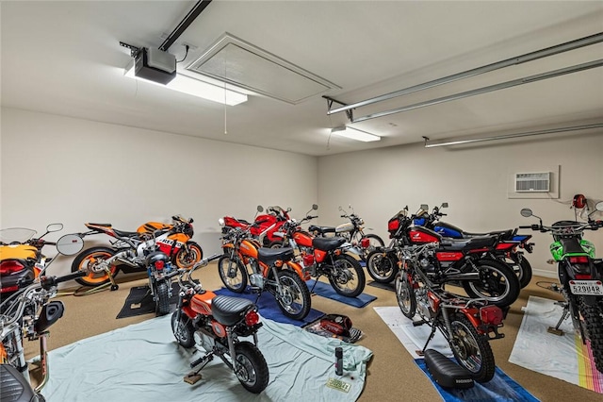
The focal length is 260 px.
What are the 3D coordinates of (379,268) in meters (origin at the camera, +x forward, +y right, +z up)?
(4.34, 1.29, -1.12)

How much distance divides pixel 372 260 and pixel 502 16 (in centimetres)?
353

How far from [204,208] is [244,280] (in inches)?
99.1

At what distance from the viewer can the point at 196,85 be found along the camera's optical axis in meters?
2.71

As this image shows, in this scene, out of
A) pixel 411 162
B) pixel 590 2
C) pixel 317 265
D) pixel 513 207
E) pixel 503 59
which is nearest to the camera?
pixel 590 2

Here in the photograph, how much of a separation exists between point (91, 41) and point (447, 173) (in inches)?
238

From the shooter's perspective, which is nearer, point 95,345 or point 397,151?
point 95,345

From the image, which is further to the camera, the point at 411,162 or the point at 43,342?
the point at 411,162

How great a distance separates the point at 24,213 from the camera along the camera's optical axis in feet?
12.4

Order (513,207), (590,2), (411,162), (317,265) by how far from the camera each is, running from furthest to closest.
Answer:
(411,162), (513,207), (317,265), (590,2)

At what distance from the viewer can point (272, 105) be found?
136 inches

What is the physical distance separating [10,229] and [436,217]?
18.3 feet

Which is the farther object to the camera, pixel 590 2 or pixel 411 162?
pixel 411 162

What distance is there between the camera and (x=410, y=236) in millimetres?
3629

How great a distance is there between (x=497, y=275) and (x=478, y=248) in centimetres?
62

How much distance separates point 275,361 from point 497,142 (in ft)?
18.0

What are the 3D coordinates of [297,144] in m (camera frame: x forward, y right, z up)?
(6.28, -0.10, 1.35)

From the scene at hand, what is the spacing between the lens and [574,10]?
167cm

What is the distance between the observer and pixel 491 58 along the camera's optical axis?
2.25 m

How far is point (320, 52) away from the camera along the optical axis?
2168mm

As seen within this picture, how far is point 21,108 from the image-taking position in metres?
3.71

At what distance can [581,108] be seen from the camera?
3.55 meters

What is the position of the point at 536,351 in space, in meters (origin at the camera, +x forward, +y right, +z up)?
(2.40, 2.16, -1.38)
